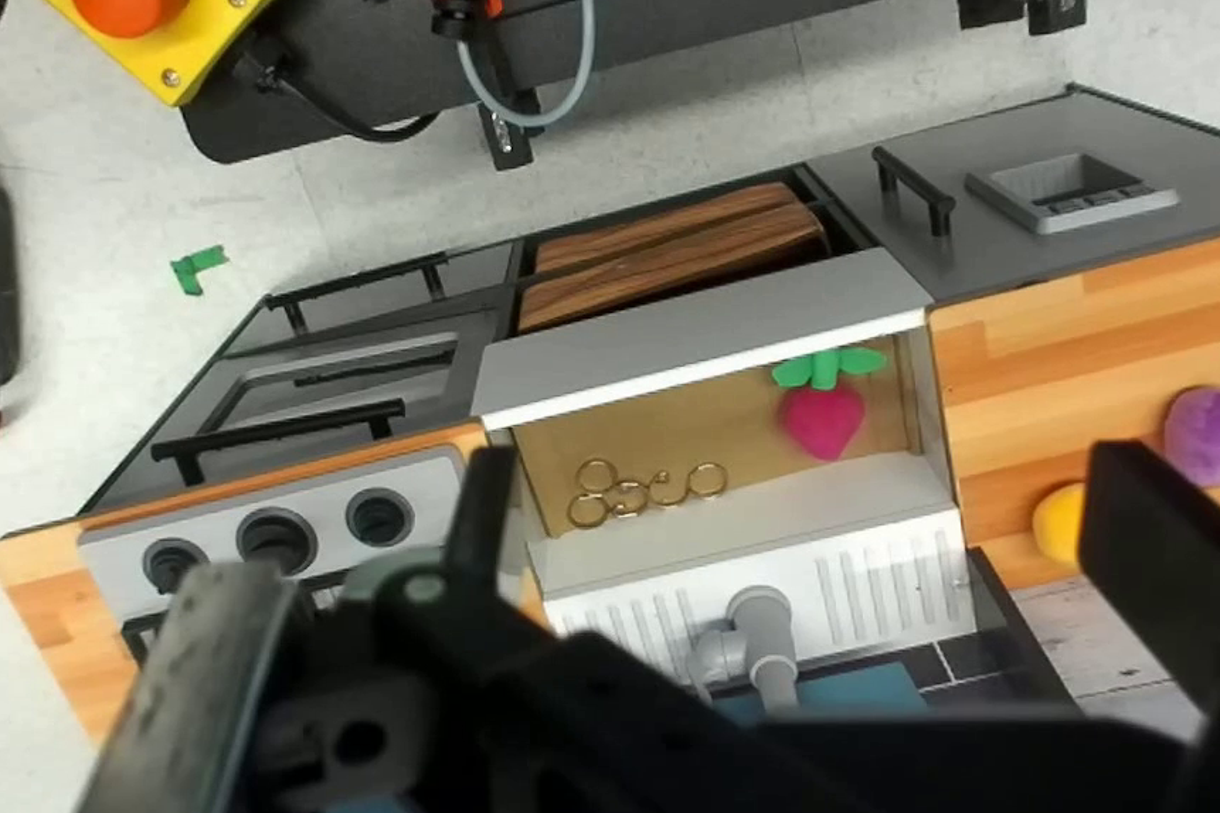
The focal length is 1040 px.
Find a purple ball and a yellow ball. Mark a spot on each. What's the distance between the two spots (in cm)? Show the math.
Purple ball: pixel (1216, 435), depth ≈ 72.5 cm
Yellow ball: pixel (1057, 509), depth ≈ 76.6 cm
Gap across the image ≈ 10.9 cm
Depth gap = 76.6 - 72.5 = 4.1 cm
Straight-line distance = √(gap across the image² + depth gap²) = √(10.9² + 4.1²) = 11.6 cm
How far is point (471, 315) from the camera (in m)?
1.079
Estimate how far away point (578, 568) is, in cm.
85.3
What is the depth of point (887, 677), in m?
0.805
